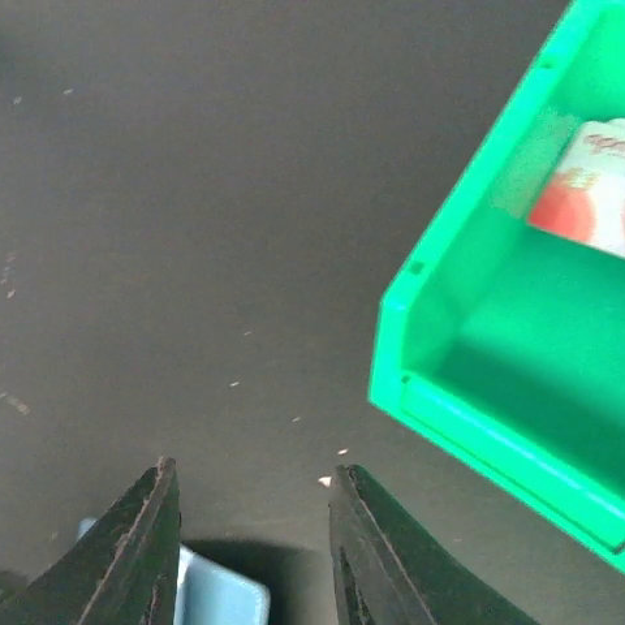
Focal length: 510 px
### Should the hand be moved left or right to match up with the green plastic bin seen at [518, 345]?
Right

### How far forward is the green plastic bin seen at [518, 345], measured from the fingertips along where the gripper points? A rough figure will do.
Approx. 14cm

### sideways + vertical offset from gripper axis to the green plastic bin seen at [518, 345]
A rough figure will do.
12cm right, then 4cm down

